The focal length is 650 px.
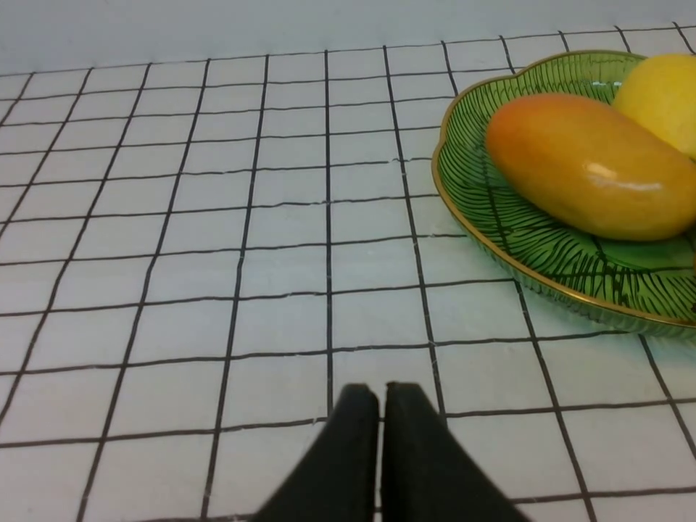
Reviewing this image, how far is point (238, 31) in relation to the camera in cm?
54.9

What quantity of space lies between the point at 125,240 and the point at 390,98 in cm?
22.6

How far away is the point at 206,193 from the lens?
41.0 centimetres

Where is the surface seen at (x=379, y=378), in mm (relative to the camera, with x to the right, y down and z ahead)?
(14, 53, 294)

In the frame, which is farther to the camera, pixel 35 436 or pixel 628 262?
pixel 628 262

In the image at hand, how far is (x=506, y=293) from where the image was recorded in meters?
0.331

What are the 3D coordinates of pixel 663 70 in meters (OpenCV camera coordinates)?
(0.168, -0.102, 0.347)

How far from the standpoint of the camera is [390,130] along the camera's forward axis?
0.459 metres

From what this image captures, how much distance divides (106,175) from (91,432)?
202 millimetres

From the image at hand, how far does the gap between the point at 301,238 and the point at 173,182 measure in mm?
105

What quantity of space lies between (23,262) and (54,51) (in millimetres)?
253

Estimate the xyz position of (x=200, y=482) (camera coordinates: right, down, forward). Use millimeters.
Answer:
(-58, 87, 260)

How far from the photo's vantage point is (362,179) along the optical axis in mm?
415

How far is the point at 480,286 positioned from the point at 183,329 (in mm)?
151

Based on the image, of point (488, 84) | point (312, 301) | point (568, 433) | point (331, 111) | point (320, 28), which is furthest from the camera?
point (320, 28)

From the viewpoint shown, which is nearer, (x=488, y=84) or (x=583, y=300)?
(x=583, y=300)

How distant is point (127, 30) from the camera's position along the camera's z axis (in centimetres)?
54.0

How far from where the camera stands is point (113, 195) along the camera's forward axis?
41.3 cm

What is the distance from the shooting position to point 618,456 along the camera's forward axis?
0.259m

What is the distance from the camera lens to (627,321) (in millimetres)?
272

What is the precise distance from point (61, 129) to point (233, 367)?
10.74 inches

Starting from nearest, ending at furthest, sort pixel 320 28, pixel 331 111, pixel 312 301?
1. pixel 312 301
2. pixel 331 111
3. pixel 320 28

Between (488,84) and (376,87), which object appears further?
(376,87)
